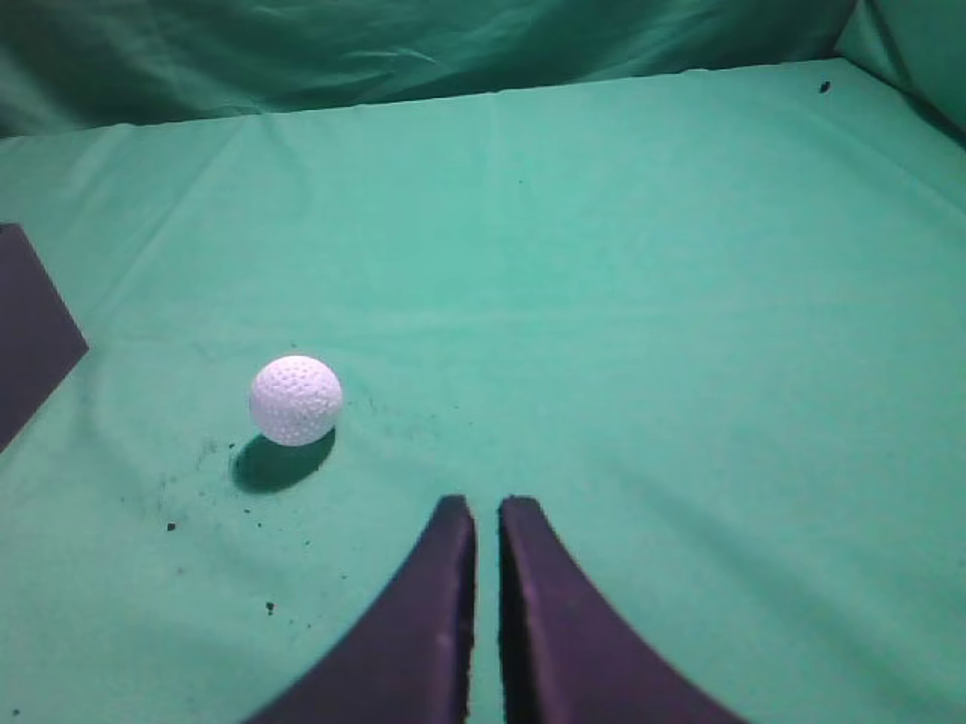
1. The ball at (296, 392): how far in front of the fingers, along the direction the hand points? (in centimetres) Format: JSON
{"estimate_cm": 16.9}
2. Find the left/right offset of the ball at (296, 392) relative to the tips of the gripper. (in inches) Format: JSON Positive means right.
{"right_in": -2.8}
